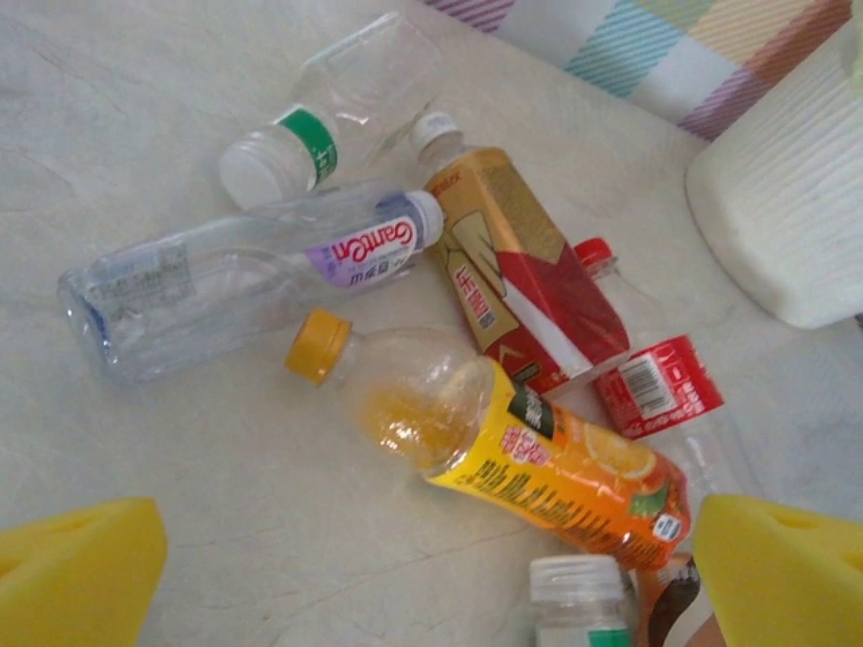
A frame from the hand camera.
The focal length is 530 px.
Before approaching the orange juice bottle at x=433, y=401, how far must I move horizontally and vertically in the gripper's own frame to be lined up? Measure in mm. Right 3 millimetres, down 51 millimetres
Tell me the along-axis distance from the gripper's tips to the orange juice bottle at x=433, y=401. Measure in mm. About 114 millimetres
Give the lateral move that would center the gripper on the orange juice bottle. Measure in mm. Right 3 millimetres
